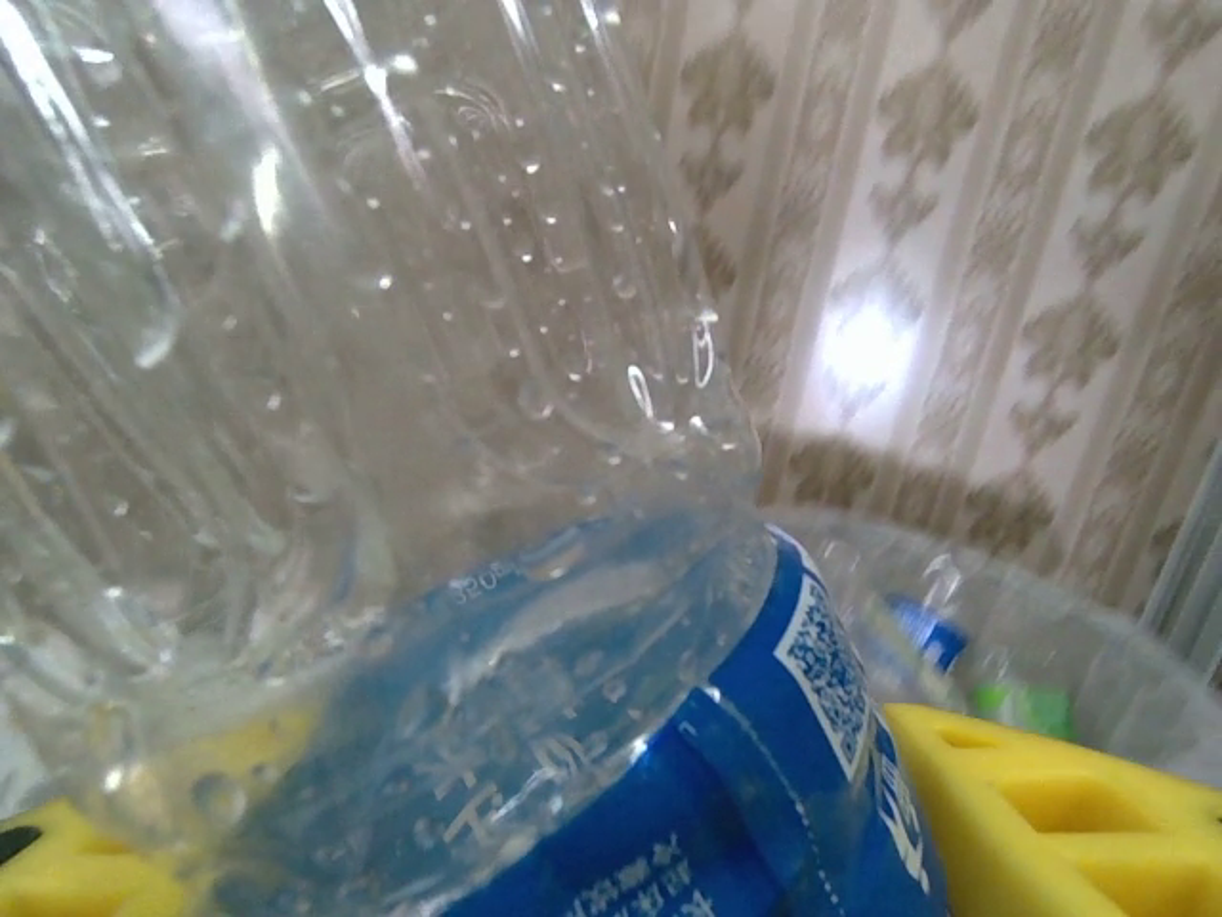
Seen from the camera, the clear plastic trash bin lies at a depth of 41.1 centimeters.
